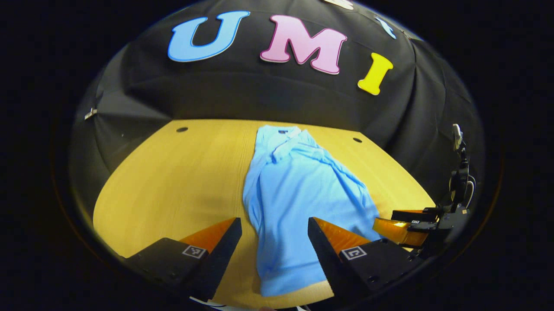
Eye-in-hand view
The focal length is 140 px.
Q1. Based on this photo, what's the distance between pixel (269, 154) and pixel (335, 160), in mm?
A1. 191 millimeters

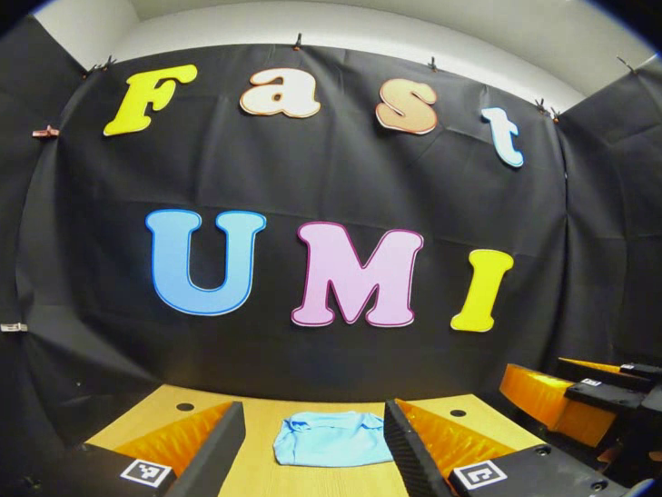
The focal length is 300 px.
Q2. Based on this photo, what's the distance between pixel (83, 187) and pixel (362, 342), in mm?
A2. 1017 millimeters

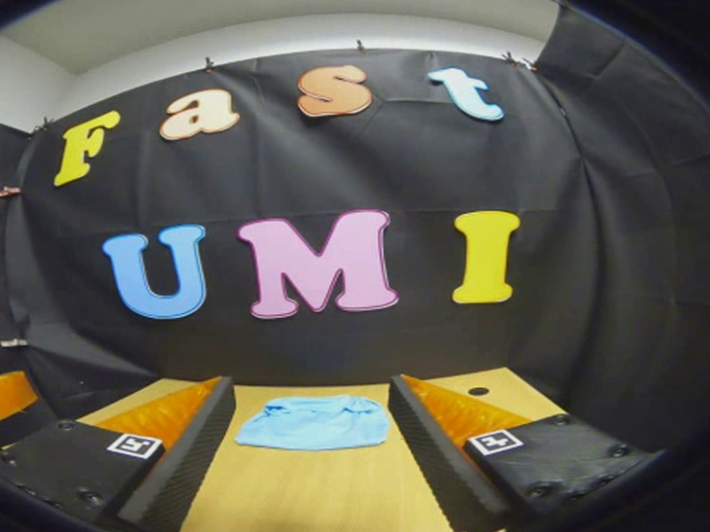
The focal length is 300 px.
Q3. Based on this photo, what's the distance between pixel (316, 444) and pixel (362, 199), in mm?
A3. 664 millimeters

